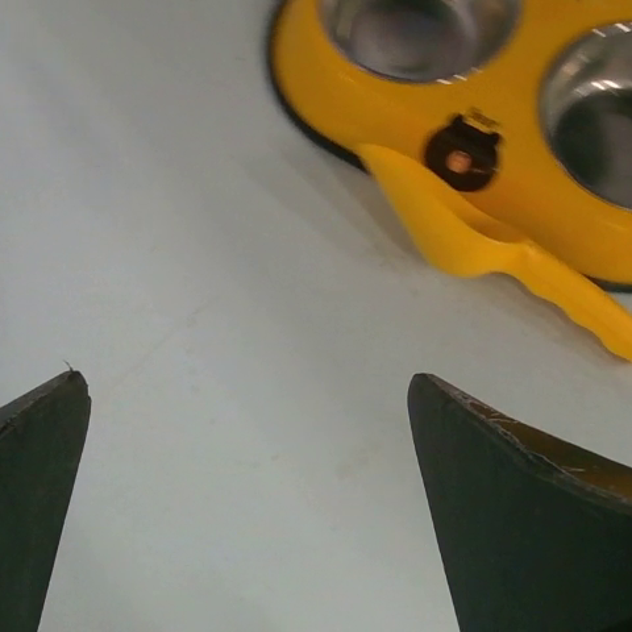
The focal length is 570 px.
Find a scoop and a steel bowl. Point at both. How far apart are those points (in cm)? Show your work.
Scoop: pixel (470, 244), depth: about 33.8 cm
Steel bowl: pixel (416, 40), depth: about 42.9 cm
Offset in the image plane: about 16.8 cm
Depth offset = 42.9 - 33.8 = 9.1 cm
Straight-line distance = sqrt(offset in the image plane^2 + depth offset^2) = sqrt(16.8^2 + 9.1^2) = 19.1 cm
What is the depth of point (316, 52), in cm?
39.3
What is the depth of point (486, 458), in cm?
10.0
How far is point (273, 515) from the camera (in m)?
0.358
